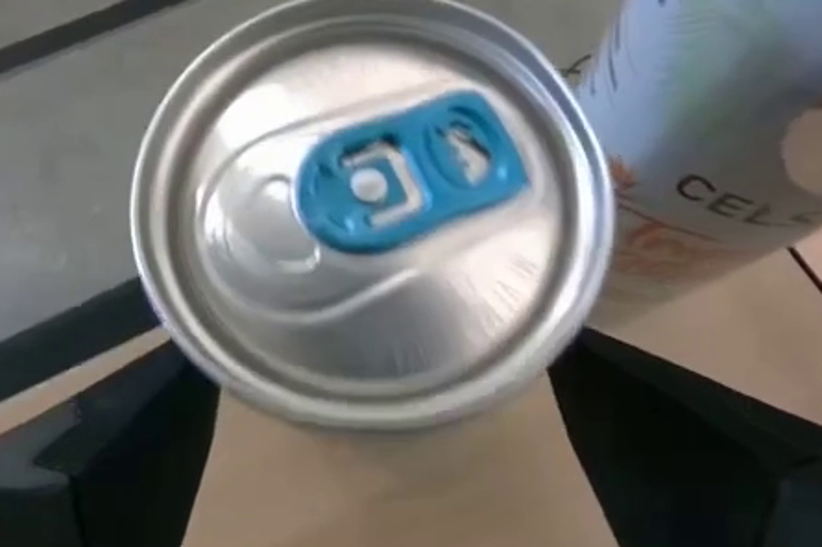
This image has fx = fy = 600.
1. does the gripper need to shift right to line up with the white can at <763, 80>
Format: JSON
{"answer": true}
